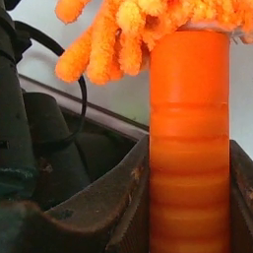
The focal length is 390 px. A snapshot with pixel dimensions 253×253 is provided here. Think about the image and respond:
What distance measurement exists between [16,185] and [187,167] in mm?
83

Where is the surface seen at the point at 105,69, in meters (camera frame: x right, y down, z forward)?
(-0.005, -0.016, 0.110)

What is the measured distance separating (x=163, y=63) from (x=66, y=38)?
29.1 cm

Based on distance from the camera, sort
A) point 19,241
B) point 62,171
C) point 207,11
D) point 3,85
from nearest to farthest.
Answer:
point 19,241, point 207,11, point 3,85, point 62,171

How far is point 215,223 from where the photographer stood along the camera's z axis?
0.346ft

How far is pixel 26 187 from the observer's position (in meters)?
0.173

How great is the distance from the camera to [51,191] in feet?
0.711

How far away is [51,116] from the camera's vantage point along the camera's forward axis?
0.242 metres

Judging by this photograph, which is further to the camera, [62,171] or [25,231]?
[62,171]

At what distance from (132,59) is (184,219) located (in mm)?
46

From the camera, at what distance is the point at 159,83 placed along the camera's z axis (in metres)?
0.110

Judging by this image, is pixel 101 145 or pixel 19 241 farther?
pixel 101 145

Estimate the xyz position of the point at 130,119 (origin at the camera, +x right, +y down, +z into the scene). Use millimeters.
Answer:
(4, -6, 346)

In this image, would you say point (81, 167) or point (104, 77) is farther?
point (81, 167)

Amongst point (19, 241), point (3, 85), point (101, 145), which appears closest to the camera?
point (19, 241)

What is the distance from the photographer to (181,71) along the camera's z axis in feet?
0.346

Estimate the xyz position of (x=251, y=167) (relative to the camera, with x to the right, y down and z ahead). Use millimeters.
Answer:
(36, 12, 108)

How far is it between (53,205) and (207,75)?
0.135 metres

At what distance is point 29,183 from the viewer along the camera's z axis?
172 millimetres

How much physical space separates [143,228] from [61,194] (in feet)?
0.430

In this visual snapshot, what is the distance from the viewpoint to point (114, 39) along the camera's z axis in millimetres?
110

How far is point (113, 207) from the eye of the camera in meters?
0.084
